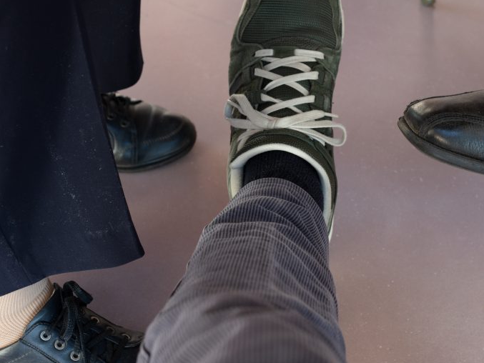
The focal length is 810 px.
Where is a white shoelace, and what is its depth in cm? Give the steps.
Location: (292, 121)
Edge pixels: (230, 97), (337, 116)
Size in pixels = sqrt((337 - 230)^2 + (116 - 97)^2) = 109 px
True size ≈ 10.6 cm
Distance = focal length * true size / size in pixels = 810 * 10.6 / 109 = 78.8 cm
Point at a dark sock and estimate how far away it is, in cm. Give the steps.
Location: (284, 172)
Edge pixels: (247, 161), (321, 184)
Size in pixels = sqrt((321 - 247)^2 + (184 - 161)^2) = 77 px
True size ≈ 7.0 cm
Distance = focal length * true size / size in pixels = 810 * 7.0 / 77 = 73.6 cm
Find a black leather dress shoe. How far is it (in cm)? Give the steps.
Location: (145, 133)
Edge pixels: (106, 117), (188, 151)
Size in pixels = sqrt((188 - 106)^2 + (151 - 117)^2) = 89 px
True size ≈ 9.5 cm
Distance = focal length * true size / size in pixels = 810 * 9.5 / 89 = 86.5 cm
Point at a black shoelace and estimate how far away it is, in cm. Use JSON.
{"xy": [87, 334], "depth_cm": 68.5}
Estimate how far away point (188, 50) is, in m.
1.013
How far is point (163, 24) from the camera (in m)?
1.061
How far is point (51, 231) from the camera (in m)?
0.619
